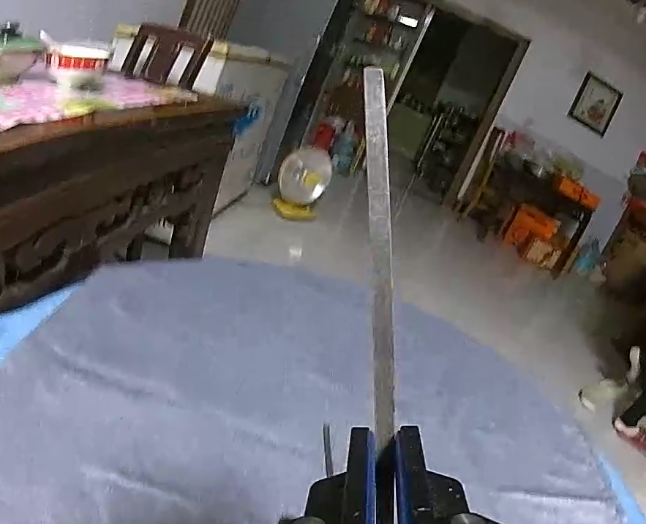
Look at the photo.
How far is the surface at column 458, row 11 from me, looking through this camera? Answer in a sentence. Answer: The surface at column 458, row 11 sits about 13.3 feet away.
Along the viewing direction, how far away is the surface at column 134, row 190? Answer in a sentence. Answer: The camera is 2.2 feet from the surface at column 134, row 190.
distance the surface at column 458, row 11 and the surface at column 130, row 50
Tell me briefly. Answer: About 12.5 feet.
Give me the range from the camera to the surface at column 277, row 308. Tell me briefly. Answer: Roughly 2.1 feet.
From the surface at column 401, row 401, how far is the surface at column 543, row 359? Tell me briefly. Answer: Looks like 7.1 feet.
